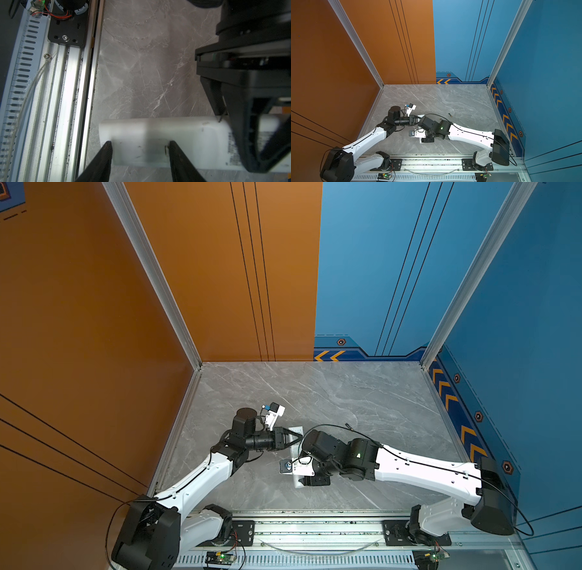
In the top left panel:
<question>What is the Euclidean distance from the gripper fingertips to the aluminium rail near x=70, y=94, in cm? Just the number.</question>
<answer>20.6</answer>
